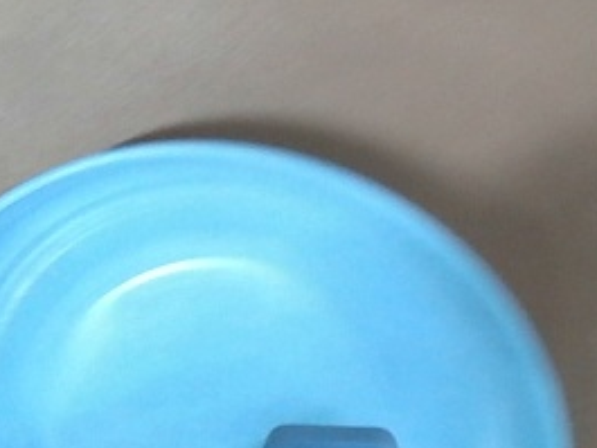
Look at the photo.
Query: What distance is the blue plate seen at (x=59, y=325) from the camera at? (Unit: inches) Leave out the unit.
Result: 10.6
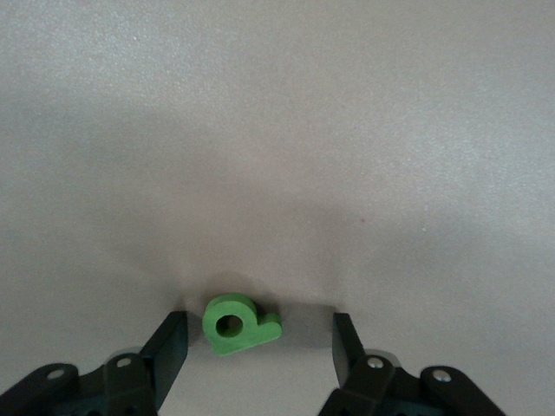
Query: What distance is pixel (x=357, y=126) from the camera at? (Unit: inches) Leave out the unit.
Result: 5.5
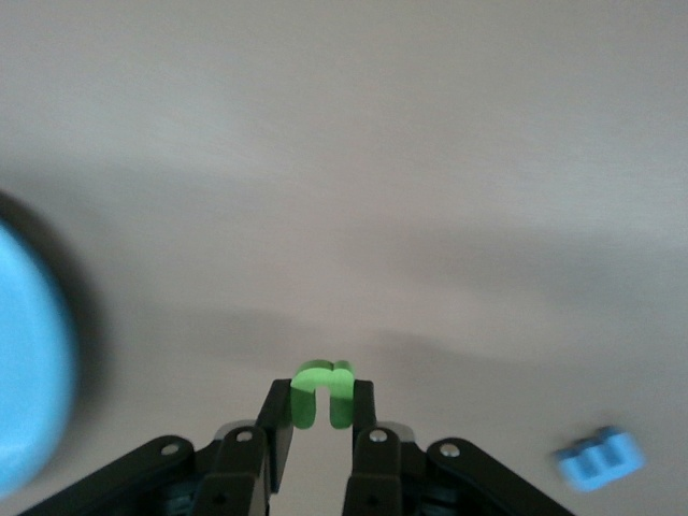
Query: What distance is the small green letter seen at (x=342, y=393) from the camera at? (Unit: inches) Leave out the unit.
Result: 5.8
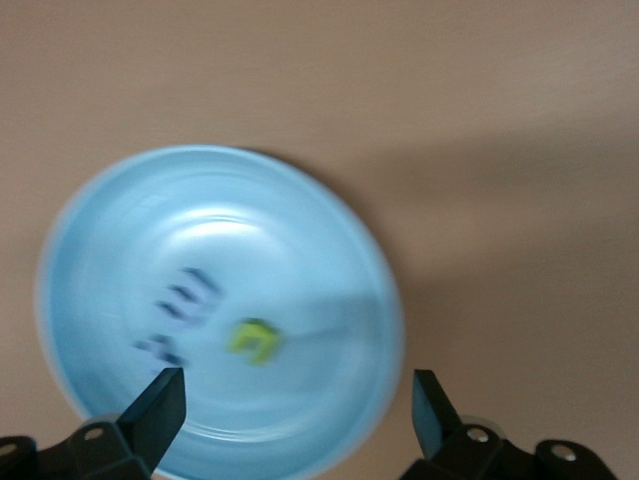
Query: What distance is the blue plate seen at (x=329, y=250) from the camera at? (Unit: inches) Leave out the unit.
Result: 8.3
